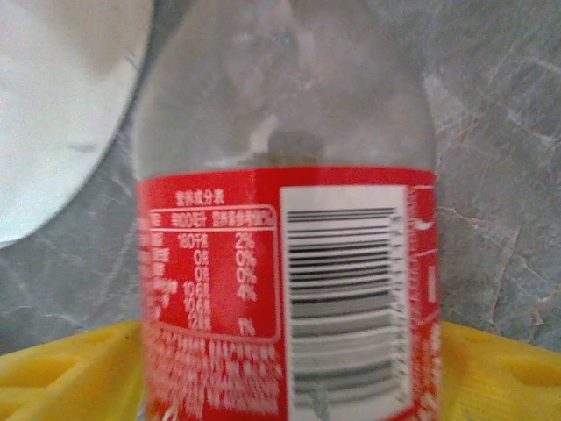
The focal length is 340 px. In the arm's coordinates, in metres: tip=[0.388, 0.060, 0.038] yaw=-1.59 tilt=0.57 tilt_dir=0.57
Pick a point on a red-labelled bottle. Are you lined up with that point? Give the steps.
Red-labelled bottle: pixel (285, 263)
Spot straight below the gripper: (285, 336)
Offset right in the picture ≈ 0.013 m
Offset up in the picture ≈ 0.025 m
Picture right, in the arm's axes = (cos(yaw), sin(yaw)) = (cos(-1.59), sin(-1.59)) = (-0.019, -1.000)
Picture up, in the arm's axes = (-sin(yaw), cos(yaw)) = (1.000, -0.019)
Move = offset right × picture right + offset up × picture up = 0.013 × (-0.019, -1.000) + 0.025 × (1.000, -0.019) = (0.025, -0.013) m
Target = tip + move = (0.388, 0.060) + (0.025, -0.013) = (0.413, 0.047) m
Distance to move = √(0.025² + (-0.013)²) = 0.028 m
Lined up (within 0.02 m)? 0.028 ≥ 0.02, so no
